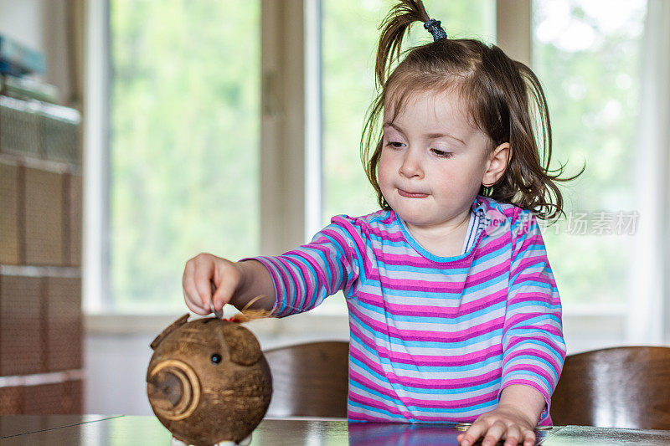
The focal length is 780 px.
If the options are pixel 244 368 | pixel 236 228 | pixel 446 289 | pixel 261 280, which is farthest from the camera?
pixel 236 228

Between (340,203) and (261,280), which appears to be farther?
(340,203)

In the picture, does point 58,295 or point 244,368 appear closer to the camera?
point 244,368

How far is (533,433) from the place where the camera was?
0.74 m

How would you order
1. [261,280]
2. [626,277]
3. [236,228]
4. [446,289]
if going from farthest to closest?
[236,228] > [626,277] > [446,289] > [261,280]

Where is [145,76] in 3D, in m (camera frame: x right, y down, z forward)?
(-0.74, -0.57, 3.02)

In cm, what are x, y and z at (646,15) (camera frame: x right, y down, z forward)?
(95, -63, 238)

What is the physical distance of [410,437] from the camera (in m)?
0.75

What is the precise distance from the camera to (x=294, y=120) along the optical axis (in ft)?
9.17

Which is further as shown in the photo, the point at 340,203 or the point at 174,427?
the point at 340,203

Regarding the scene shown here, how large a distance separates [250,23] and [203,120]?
40 cm

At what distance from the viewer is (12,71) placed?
2309 millimetres

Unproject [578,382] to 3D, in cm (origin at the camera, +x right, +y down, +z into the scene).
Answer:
(36, 24, 115)

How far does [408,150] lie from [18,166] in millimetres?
1619

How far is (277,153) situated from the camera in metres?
2.81

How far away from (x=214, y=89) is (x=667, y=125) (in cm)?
158

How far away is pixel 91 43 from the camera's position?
3041mm

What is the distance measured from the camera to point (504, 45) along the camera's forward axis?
254cm

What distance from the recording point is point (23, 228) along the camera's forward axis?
2.31 meters

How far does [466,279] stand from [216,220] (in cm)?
194

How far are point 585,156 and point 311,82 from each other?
0.99 m

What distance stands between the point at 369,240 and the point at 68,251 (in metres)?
1.68

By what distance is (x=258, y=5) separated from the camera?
2850mm
